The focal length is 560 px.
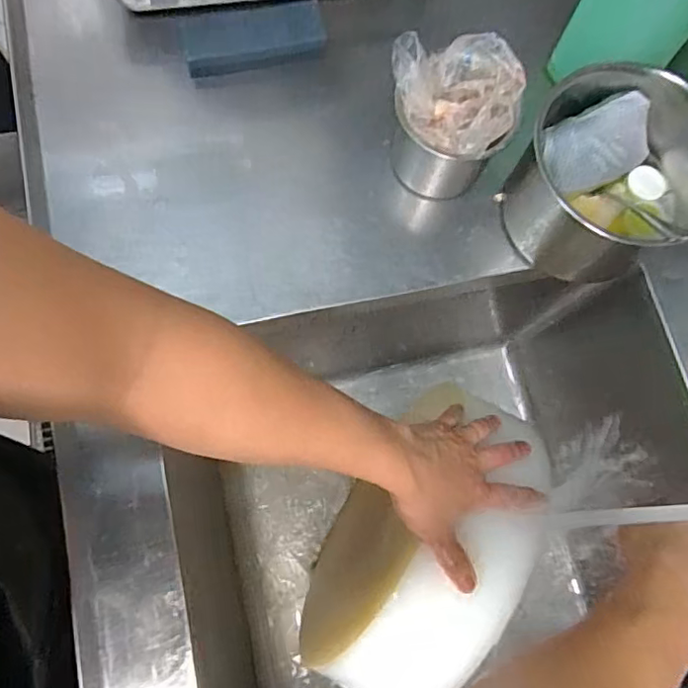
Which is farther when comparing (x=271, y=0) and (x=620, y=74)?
(x=271, y=0)

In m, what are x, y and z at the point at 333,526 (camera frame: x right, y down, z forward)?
(-0.017, 0.274, 0.823)

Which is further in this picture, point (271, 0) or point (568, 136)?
point (271, 0)

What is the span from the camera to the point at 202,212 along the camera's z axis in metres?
0.58

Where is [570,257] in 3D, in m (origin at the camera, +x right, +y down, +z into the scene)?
(0.217, -0.083, 0.548)

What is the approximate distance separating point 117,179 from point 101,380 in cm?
37.5

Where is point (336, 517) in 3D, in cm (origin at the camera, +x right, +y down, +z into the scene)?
(-1.2, 26.3, 82.9)

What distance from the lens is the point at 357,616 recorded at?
53.9 centimetres

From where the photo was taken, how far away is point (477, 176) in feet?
1.96

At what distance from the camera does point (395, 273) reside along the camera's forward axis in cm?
56.8

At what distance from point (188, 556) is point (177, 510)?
6.8 cm

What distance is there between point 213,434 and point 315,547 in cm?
54.9

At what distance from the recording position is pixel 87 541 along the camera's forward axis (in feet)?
1.55

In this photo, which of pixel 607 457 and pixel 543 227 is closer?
pixel 543 227

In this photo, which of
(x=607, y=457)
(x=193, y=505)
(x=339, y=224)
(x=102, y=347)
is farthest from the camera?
(x=193, y=505)

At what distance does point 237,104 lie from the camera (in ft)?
2.03

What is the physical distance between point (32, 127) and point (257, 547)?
0.61m

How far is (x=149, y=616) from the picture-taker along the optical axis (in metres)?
0.47

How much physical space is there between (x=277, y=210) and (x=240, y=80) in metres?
0.16

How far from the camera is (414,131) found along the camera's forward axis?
505mm

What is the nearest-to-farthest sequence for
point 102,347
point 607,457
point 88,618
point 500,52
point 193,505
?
point 102,347
point 88,618
point 500,52
point 607,457
point 193,505

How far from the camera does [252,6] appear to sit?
626mm

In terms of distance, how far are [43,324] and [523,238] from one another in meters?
0.45
